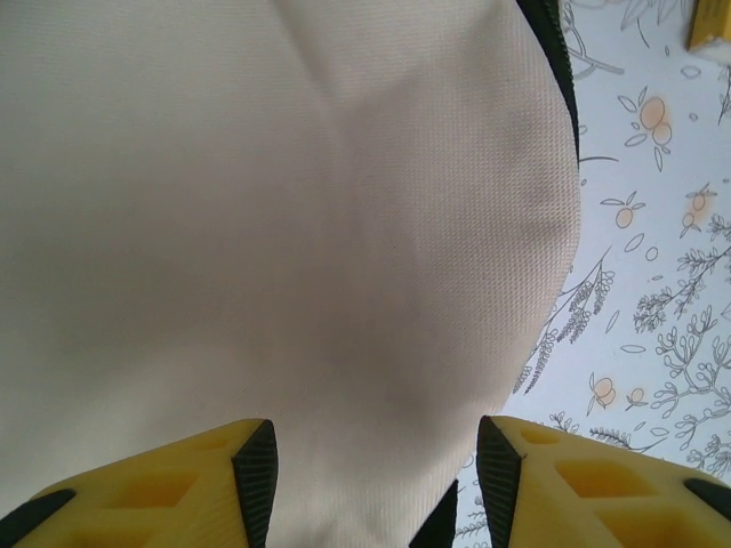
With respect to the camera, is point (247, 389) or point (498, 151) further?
point (247, 389)

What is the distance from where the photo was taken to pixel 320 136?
0.431 ft

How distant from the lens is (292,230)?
0.136 meters

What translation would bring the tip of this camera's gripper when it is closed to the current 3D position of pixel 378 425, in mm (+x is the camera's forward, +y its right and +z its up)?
(30, 1, -8)

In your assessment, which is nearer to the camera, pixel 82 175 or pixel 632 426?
pixel 82 175

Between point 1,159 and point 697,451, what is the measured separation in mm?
298

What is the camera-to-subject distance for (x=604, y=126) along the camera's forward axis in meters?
0.171

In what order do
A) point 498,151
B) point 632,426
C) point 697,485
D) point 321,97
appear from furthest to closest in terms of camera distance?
point 632,426 > point 321,97 > point 498,151 > point 697,485

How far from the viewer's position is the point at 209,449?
0.076 metres

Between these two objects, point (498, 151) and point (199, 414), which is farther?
point (199, 414)

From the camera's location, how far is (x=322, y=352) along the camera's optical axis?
0.440 feet

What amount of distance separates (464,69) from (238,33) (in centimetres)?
6.3

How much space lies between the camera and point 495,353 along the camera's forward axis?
112 millimetres

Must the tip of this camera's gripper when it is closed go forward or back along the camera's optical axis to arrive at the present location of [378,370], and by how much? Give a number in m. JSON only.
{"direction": "forward", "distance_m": 0.034}

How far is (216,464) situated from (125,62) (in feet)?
0.342

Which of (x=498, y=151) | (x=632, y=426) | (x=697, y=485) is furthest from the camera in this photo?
(x=632, y=426)

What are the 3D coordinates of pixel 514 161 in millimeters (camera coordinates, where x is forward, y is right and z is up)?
(107, 35, 27)

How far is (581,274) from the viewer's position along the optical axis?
7.07 inches

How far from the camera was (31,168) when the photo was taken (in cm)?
11.4

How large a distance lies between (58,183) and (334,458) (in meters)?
0.105

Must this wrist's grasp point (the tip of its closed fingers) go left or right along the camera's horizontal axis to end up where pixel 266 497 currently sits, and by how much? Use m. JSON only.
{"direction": "left", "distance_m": 0.022}

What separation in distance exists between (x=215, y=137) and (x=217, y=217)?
0.023 metres

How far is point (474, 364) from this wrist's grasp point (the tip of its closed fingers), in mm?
34

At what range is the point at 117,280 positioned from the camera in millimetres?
127

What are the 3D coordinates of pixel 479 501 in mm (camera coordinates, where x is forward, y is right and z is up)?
(184, 46, -94)

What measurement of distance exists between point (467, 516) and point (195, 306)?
0.457ft

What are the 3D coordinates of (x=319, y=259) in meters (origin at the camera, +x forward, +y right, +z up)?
(0.137, -0.015, 0.005)
